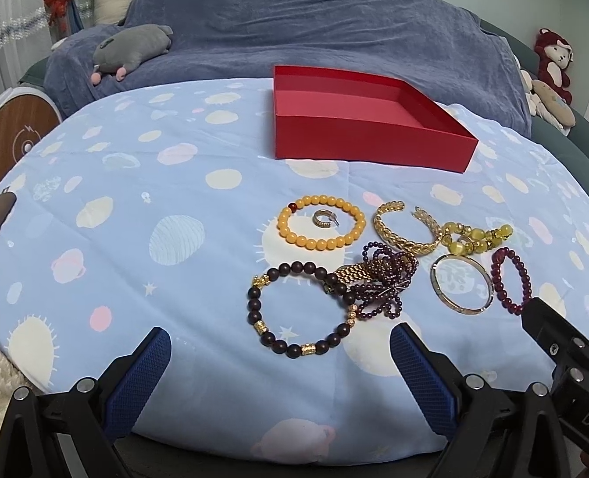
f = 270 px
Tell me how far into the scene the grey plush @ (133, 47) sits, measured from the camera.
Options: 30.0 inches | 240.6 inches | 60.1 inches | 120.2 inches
30.0 inches
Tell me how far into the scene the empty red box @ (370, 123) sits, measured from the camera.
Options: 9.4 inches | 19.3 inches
9.4 inches
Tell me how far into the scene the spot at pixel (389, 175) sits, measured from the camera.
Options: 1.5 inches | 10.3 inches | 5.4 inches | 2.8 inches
10.3 inches
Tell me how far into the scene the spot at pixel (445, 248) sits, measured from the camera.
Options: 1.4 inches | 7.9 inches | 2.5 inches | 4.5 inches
7.9 inches
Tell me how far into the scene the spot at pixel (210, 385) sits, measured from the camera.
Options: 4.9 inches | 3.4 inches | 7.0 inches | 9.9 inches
4.9 inches
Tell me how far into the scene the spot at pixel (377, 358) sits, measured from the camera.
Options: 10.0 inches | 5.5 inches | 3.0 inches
5.5 inches
